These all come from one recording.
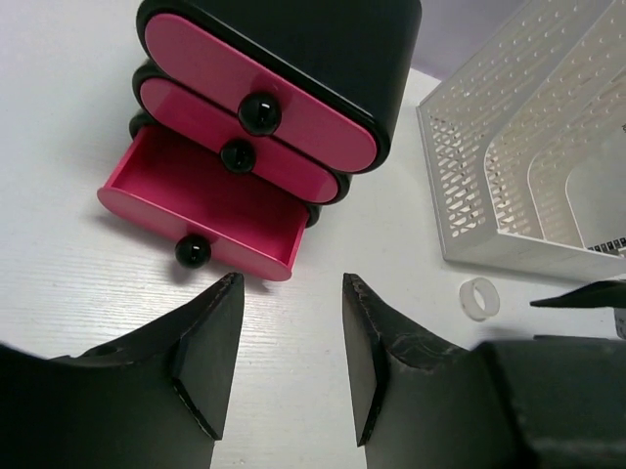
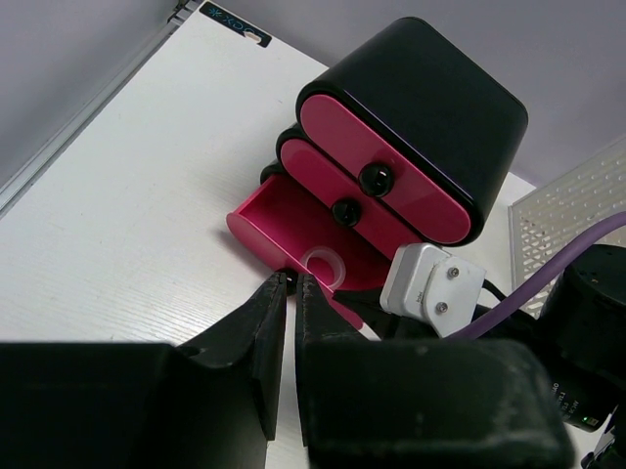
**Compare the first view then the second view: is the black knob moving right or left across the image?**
right

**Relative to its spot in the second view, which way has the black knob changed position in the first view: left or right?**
left

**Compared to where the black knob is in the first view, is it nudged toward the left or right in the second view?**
right

